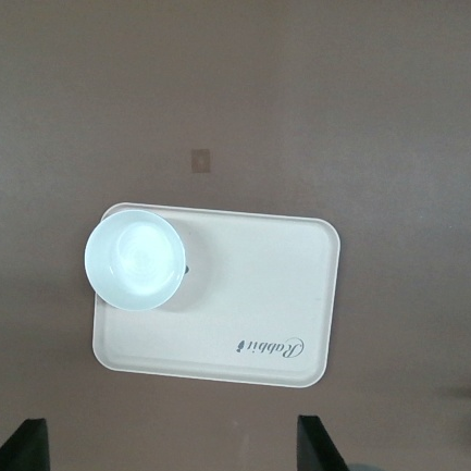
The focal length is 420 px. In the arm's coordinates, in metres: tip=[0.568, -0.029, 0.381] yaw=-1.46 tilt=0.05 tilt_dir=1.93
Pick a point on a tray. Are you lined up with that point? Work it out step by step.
Tray: pixel (247, 315)
Spot straight below the gripper: (209, 283)
Error right in the picture: about 0.049 m
Error up in the picture: about -0.044 m
Picture right, in the arm's axes = (cos(yaw), sin(yaw)) = (cos(-1.46), sin(-1.46)) = (0.111, -0.994)
Picture up, in the arm's axes = (-sin(yaw), cos(yaw)) = (0.994, 0.111)
Move = error right * picture right + error up * picture up = 0.049 * (0.111, -0.994) + (-0.044) * (0.994, 0.111) = (-0.038, -0.054) m
Goal = tip + move = (0.568, -0.029) + (-0.038, -0.054) = (0.530, -0.083) m
Length of the move = sqrt((-0.038)^2 + (-0.054)^2) = 0.066 m
Lined up (within 0.02 m)? 0.066 >= 0.02, so no
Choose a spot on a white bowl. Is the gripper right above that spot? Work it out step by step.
White bowl: pixel (134, 252)
Spot straight below the gripper: (209, 283)
Error right in the picture: about -0.093 m
Error up in the picture: about 0.043 m
Picture right, in the arm's axes = (cos(yaw), sin(yaw)) = (cos(-1.46), sin(-1.46)) = (0.111, -0.994)
Picture up, in the arm's axes = (-sin(yaw), cos(yaw)) = (0.994, 0.111)
Move = error right * picture right + error up * picture up = -0.093 * (0.111, -0.994) + 0.043 * (0.994, 0.111) = (0.032, 0.097) m
Goal = tip + move = (0.568, -0.029) + (0.032, 0.097) = (0.600, 0.068) m
Length of the move = sqrt(0.032^2 + 0.097^2) = 0.102 m
Lined up (within 0.02 m)? 0.102 >= 0.02, so no
